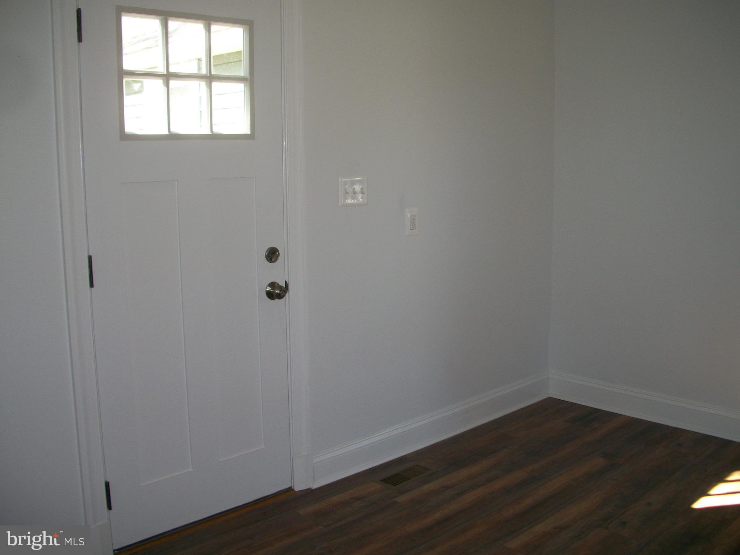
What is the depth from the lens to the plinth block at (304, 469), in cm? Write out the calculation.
Opposite edges: (302, 454), (303, 489)
Actual size parallel to the image plane ≈ 14.7 cm
Size in pixels = √((303 − 302)² + (489 − 454)²) = 35 px
Focal length ≈ 750 px
Distance = focal length × actual size / size in pixels = 750 × 14.7 / 35 = 315.0 cm
